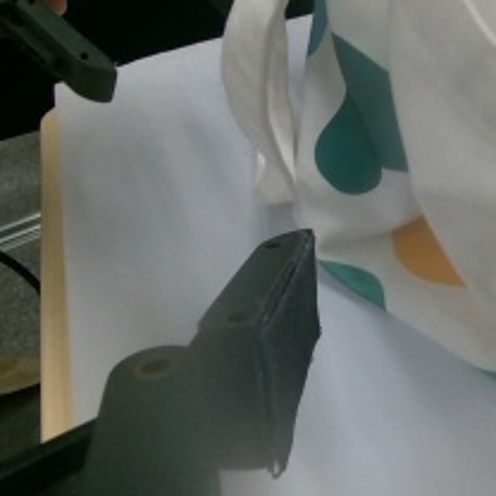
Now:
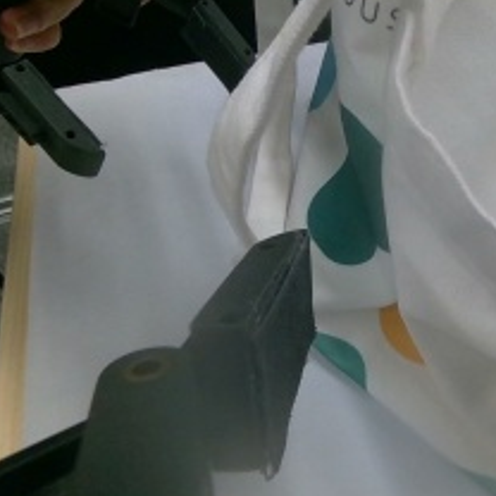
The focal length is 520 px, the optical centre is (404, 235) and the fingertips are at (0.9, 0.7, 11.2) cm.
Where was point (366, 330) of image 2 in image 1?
[380, 256]
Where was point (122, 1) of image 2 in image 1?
out of view
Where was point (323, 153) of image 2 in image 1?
[323, 90]
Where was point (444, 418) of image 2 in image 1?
[462, 327]
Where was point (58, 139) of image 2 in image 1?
[73, 61]
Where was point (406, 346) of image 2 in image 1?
[425, 265]
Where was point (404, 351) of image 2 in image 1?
[421, 272]
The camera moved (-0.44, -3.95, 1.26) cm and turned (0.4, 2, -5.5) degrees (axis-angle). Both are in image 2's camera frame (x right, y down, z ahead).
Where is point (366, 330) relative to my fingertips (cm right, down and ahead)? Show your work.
In image 1: (380, 256)
Lens distortion: small
With the camera's turn undone = (380, 256) rotated by (-0.4, -2, 5.5) degrees = (360, 256)
Disparity in y = 256 - 330 = -74 px
Pixels from centre = 256 - 235 = 21 px
Depth = (focal length * move down - pixels from centre * move ahead) / disparity = (520 * (-3.95) - 21 * 1.26) / (-74) = (-2054 - 26.46) / (-74) = -2080.46 / (-74) = 28.1 cm
Right of the camera = (x - centre x) * depth / focal length = (366 - 404) * 28.1 / 520 = -2.1 cm
Down from the camera = (y - centre y) * depth / focal length = (330 - 235) * 28.1 / 520 = 5.1 cm
From the fingertips = (right, down, depth) - fingertips = (-2.1, 5.1, 28.1) - (0.9, 0.7, 11.2) = (-3.0, 4.4, 16.9) cm
If I closed now, would that point be between the fingertips? no
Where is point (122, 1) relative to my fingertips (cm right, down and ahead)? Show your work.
In image 1: out of view, so can't triangulate
Estimated depth ≈ 22.2 cm
Right of the camera ≈ -12.2 cm
Down from the camera ≈ -10.1 cm
From the fingertips = (right, down, depth) - fingertips = (-12.2, -10.1, 22.2) - (0.9, 0.7, 11.2) = (-13.1, -10.8, 11.0) cm
If I closed now, would that point be between the fingertips? no
